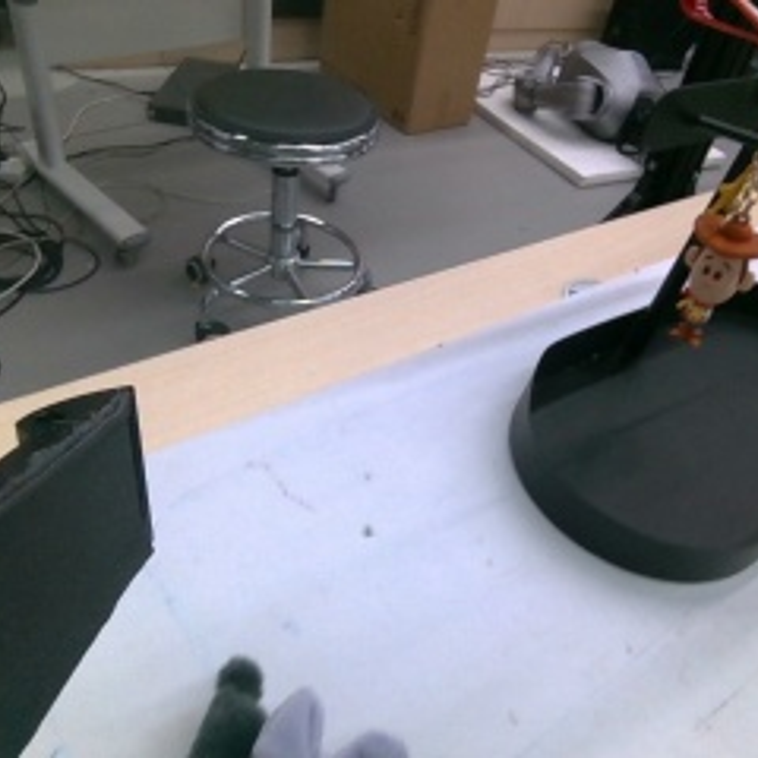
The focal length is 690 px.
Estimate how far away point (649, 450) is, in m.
0.391
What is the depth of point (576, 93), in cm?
220.3
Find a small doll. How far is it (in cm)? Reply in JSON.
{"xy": [718, 260], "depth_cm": 34.7}
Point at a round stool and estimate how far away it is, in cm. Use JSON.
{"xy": [288, 118], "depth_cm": 107.4}
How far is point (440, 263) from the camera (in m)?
1.653
